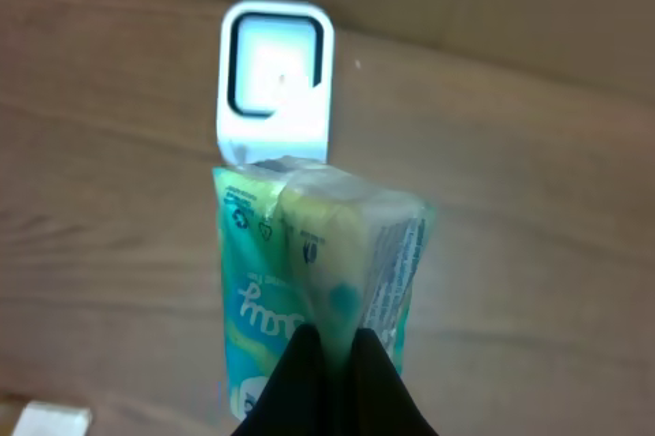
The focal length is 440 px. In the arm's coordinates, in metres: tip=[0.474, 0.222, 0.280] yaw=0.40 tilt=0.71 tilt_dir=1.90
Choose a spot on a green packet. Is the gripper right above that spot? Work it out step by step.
Green packet: at (311, 273)
Spot straight below the gripper: (347, 350)
Error right in the picture ≈ -0.009 m
Error up in the picture ≈ 0.016 m
Picture right, in the arm's axes = (cos(yaw), sin(yaw)) = (cos(0.40), sin(0.40)) = (0.921, 0.389)
Picture up, in the arm's axes = (-sin(yaw), cos(yaw)) = (-0.389, 0.921)
Move = error right × picture right + error up × picture up = -0.009 × (0.921, 0.389) + 0.016 × (-0.389, 0.921) = (-0.015, 0.011) m
New position = tip + move = (0.474, 0.222) + (-0.015, 0.011) = (0.459, 0.233) m
Distance to move = √((-0.015)² + 0.011²) = 0.019 m
Lined up (within 0.02 m)? 0.019 < 0.02, so yes
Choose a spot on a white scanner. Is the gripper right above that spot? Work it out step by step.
White scanner: at (274, 82)
Spot straight below the gripper: (347, 350)
Error right in the picture ≈ -0.047 m
Error up in the picture ≈ 0.184 m
Picture right, in the arm's axes = (cos(yaw), sin(yaw)) = (cos(0.40), sin(0.40)) = (0.921, 0.389)
Picture up, in the arm's axes = (-sin(yaw), cos(yaw)) = (-0.389, 0.921)
Move = error right × picture right + error up × picture up = -0.047 × (0.921, 0.389) + 0.184 × (-0.389, 0.921) = (-0.115, 0.151) m
New position = tip + move = (0.474, 0.222) + (-0.115, 0.151) = (0.359, 0.373) m
Distance to move = √((-0.115)² + 0.151²) = 0.190 m
Lined up (within 0.02 m)? 0.190 ≥ 0.02, so no
